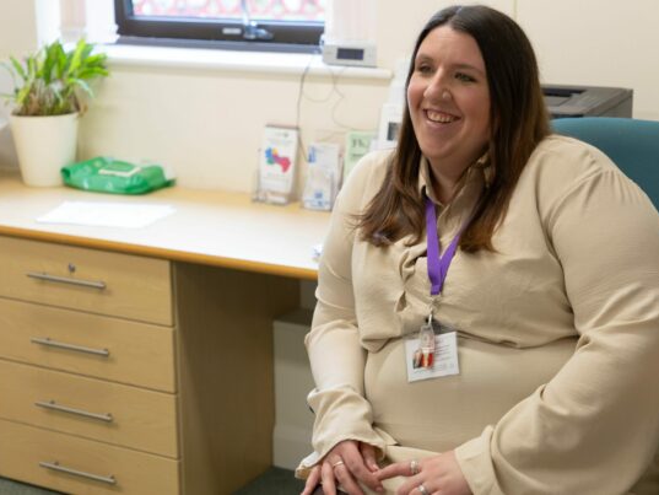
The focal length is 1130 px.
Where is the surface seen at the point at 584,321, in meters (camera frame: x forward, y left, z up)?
(1.69, -0.38, -0.11)

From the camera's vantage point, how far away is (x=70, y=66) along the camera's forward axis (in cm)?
314

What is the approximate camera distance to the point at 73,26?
3.30m

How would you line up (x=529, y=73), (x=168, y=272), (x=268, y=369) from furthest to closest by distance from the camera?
(x=268, y=369), (x=168, y=272), (x=529, y=73)

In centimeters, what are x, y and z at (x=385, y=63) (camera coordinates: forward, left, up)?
(287, -14, 47)

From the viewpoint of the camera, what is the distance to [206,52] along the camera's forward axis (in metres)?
3.26

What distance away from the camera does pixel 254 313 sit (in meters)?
2.96

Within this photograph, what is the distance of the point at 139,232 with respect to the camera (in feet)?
8.86

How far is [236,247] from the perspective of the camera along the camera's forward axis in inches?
101

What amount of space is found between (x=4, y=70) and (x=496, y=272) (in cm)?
215

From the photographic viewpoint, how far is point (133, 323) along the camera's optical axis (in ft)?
8.73

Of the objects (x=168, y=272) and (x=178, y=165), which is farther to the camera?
(x=178, y=165)

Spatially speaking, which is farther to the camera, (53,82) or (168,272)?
(53,82)

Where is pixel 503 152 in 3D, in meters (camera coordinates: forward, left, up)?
(1.80, -0.28, 0.15)

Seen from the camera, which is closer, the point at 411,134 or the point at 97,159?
the point at 411,134

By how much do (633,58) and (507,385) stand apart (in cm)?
110

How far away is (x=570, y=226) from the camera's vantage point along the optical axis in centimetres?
169

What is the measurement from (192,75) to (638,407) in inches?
72.8

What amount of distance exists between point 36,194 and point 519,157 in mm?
1730

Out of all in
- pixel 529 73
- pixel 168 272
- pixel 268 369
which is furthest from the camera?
pixel 268 369

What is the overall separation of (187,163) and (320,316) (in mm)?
1272

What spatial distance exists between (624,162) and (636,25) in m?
0.75

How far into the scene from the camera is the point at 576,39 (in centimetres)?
260
